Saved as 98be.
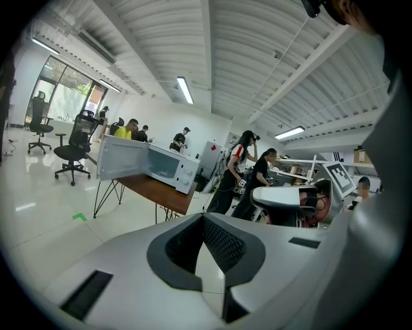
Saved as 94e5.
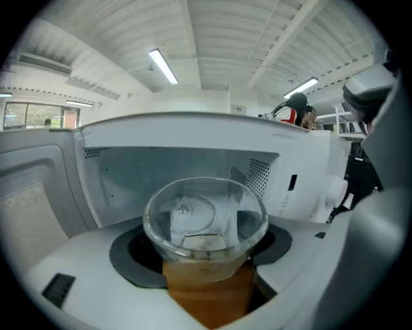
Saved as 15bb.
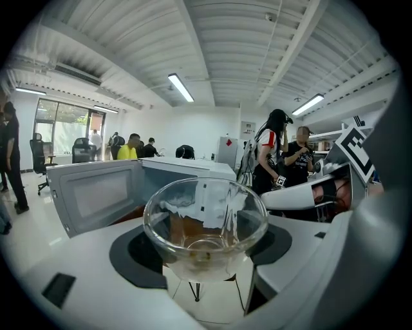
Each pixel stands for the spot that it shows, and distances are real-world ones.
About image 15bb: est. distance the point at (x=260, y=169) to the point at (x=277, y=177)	19 centimeters.
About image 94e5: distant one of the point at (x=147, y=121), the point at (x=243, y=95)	The point at (x=243, y=95).
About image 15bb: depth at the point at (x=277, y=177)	87 centimeters.
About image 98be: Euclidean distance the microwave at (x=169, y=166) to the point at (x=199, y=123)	336 centimeters.
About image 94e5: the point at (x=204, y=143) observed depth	9 centimeters.
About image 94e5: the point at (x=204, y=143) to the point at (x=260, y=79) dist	354 centimeters.
